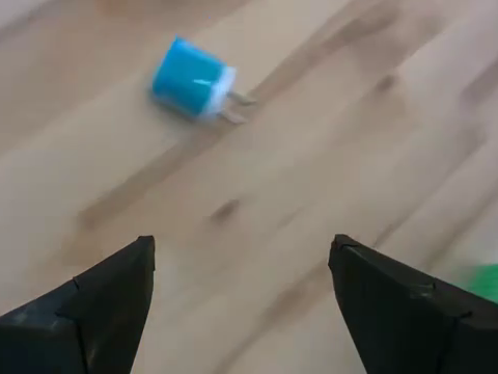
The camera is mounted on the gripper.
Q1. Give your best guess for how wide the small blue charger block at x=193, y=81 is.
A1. About 3.3 centimeters.

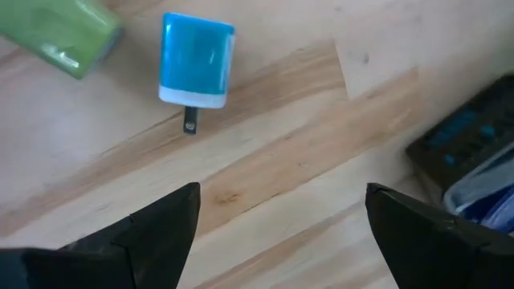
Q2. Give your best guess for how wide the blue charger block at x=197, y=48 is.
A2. About 2.7 centimeters.

